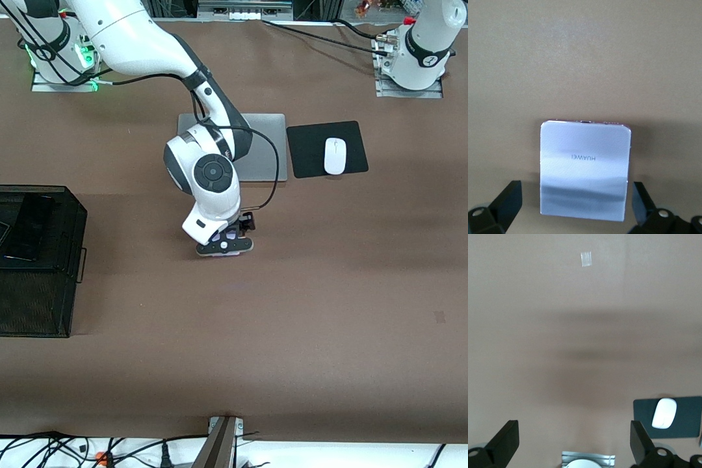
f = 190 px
For a straight-on approach to the pale phone located at (x=585, y=169), shift the end effector 6 mm right and 17 mm up.
